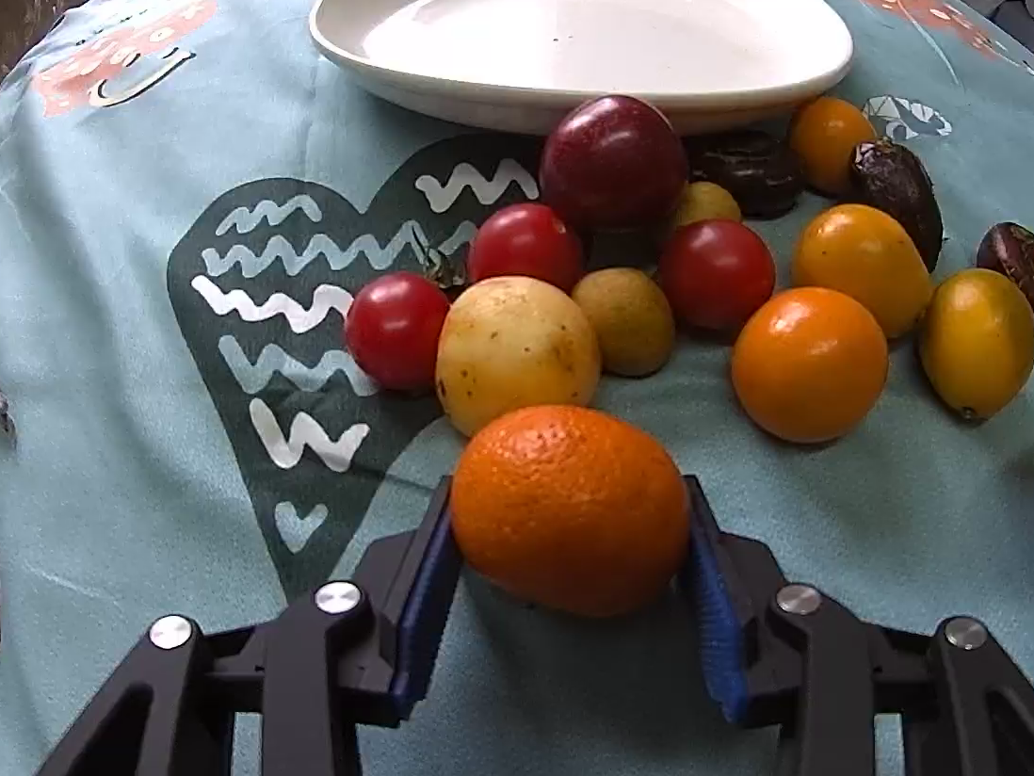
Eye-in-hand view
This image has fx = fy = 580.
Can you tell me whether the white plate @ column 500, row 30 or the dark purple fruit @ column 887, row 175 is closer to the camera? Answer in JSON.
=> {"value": "dark purple fruit"}
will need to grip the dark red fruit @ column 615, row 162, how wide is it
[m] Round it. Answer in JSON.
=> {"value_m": 0.04}
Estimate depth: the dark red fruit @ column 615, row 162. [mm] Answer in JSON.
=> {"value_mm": 145}
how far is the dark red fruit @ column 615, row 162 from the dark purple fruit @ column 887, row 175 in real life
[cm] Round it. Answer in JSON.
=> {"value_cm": 9}
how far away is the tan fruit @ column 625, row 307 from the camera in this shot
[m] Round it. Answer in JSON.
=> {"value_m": 0.14}
